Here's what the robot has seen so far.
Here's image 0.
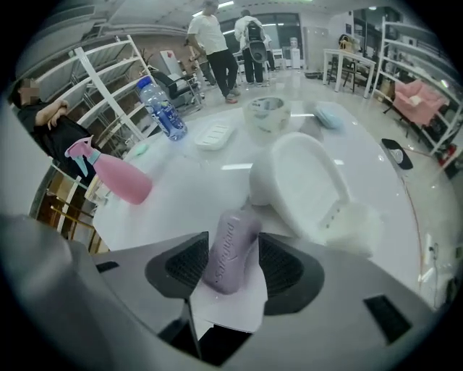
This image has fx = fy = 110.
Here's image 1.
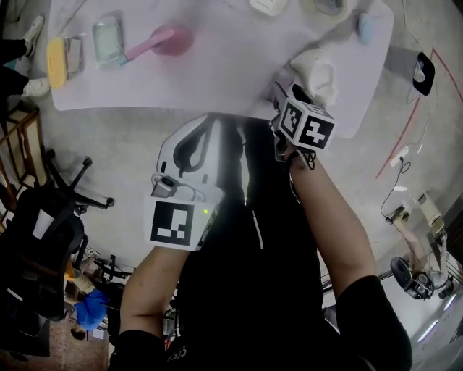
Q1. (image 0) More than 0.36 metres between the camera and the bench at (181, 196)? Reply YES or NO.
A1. NO

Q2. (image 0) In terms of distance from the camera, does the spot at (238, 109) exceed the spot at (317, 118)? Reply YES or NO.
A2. YES

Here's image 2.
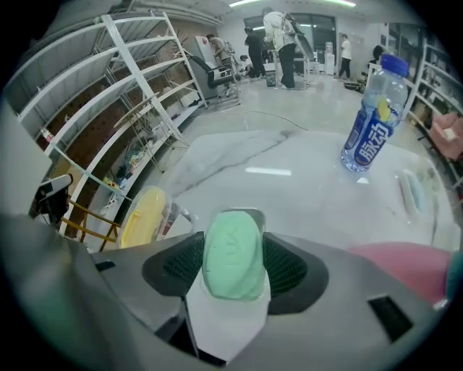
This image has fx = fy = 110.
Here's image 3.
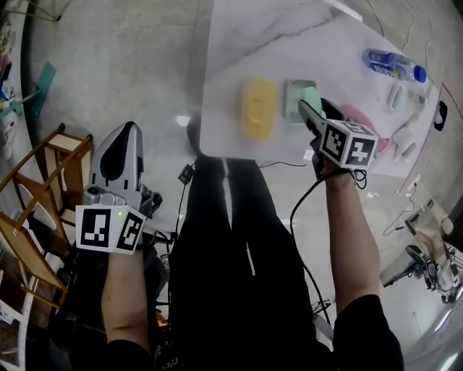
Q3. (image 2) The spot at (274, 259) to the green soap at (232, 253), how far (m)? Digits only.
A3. 0.033

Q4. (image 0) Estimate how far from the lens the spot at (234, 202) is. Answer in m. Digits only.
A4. 0.158

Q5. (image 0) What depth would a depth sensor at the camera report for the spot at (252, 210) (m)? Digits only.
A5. 0.145

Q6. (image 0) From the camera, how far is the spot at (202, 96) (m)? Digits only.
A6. 2.142

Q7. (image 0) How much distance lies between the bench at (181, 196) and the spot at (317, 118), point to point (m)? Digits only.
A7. 0.355

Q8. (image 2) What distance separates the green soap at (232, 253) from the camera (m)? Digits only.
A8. 0.073

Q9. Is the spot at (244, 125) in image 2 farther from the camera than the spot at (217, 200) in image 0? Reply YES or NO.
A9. YES

